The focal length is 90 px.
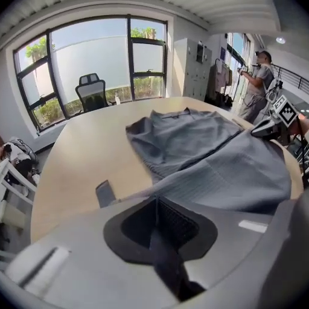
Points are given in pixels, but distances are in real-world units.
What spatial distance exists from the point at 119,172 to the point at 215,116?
45.6 centimetres

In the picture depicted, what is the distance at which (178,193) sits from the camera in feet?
0.43

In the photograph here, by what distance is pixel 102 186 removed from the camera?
14.9 cm

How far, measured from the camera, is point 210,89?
2.19 metres

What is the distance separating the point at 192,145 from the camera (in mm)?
212

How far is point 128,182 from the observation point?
0.517 ft

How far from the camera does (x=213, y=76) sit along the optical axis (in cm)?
192.6

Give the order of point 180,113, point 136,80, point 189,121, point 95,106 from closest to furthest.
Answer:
1. point 189,121
2. point 180,113
3. point 95,106
4. point 136,80

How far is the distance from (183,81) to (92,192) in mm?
2279

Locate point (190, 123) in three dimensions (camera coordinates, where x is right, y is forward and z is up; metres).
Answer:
(0.124, 0.287, 0.105)

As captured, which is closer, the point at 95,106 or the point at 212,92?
the point at 95,106

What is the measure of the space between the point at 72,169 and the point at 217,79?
3717 mm

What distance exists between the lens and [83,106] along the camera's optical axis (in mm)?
1207

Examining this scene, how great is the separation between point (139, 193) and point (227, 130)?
1.142 ft

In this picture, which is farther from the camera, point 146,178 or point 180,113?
point 180,113

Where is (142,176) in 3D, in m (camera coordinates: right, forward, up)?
(-0.022, 0.167, -0.041)

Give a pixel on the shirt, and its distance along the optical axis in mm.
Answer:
(204, 151), 189 mm

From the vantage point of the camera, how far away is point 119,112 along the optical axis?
439 mm
